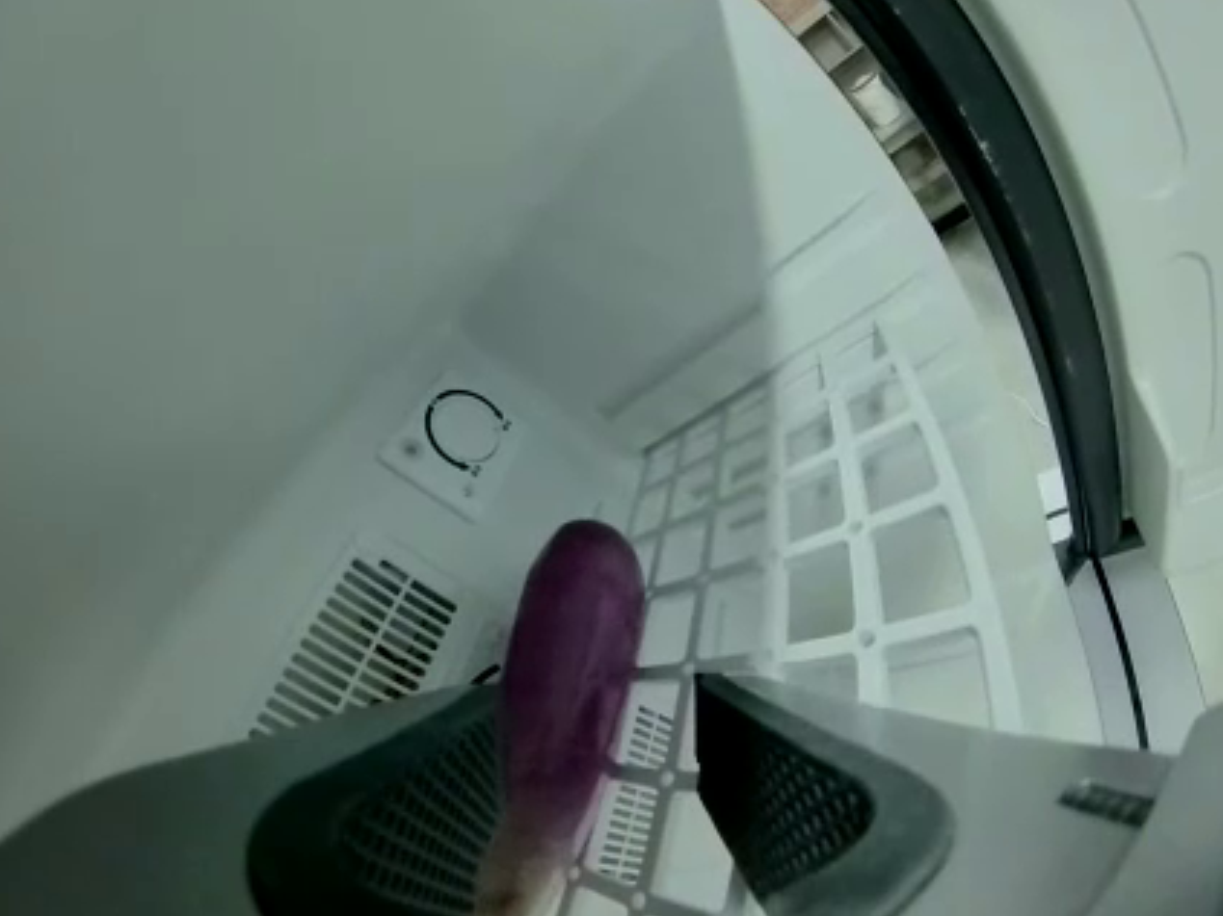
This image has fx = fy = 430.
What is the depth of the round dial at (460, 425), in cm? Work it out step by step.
Physical size ≈ 3.8 cm
Edge pixels: (429, 402), (496, 452)
Apparent size = √((496 − 429)² + (452 − 402)²) = 84 px
Distance from the camera = focal length × physical size / apparent size = 430 × 3.8 / 84 = 19.5 cm
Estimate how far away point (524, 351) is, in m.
0.215
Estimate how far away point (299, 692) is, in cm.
11.4
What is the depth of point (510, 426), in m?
0.215
